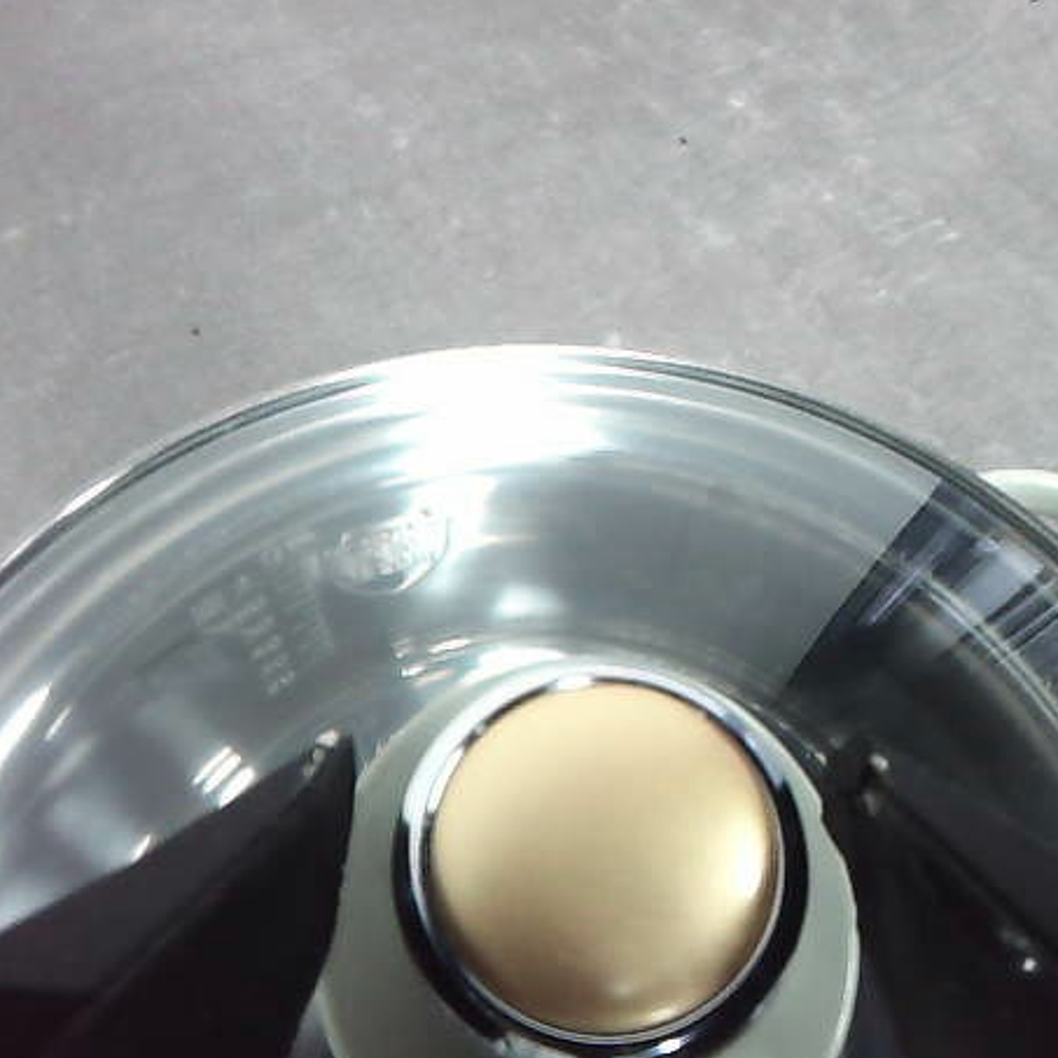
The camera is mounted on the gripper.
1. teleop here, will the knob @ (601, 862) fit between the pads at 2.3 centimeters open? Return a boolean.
false
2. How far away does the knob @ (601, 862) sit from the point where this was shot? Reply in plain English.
The depth of the knob @ (601, 862) is 11.5 centimeters.
